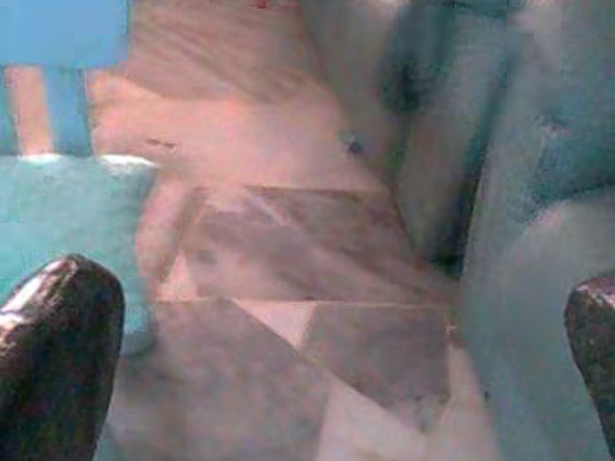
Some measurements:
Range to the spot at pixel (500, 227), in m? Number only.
0.849

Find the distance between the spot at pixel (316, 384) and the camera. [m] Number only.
1.043

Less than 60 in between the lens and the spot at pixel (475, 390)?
yes

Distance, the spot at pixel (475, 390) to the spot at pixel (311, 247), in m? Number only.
0.393

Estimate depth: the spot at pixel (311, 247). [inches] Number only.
50.0

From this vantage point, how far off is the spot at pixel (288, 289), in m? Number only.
1.186

